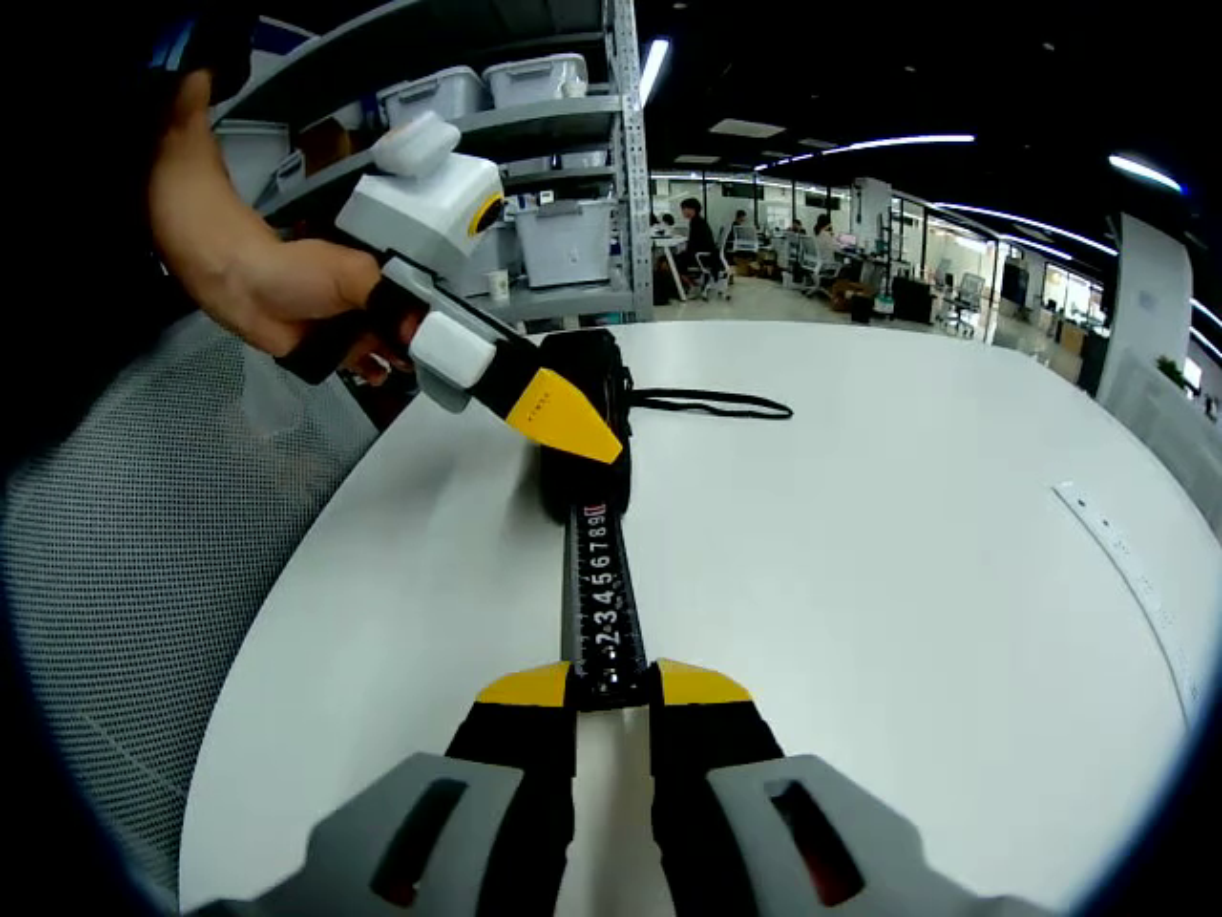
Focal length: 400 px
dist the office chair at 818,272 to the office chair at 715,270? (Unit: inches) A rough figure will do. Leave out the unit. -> 58
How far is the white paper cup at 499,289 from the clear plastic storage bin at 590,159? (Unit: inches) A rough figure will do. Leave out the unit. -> 51
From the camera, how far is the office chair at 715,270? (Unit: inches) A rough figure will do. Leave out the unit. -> 163
